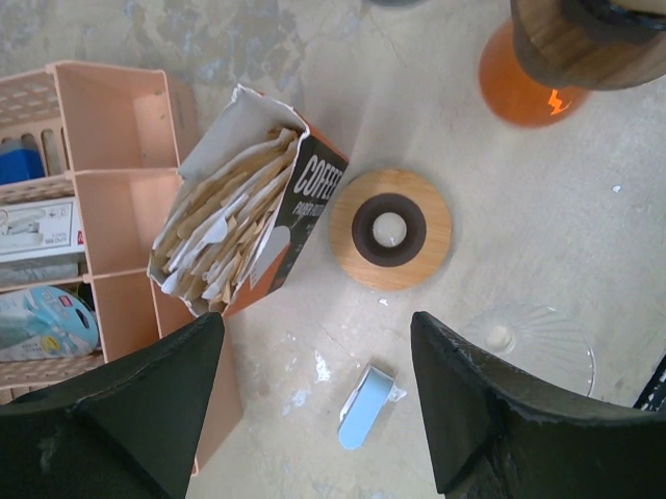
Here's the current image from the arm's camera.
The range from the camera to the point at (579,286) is 0.34 m.
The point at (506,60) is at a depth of 0.30 m.
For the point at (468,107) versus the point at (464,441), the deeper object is the point at (468,107).
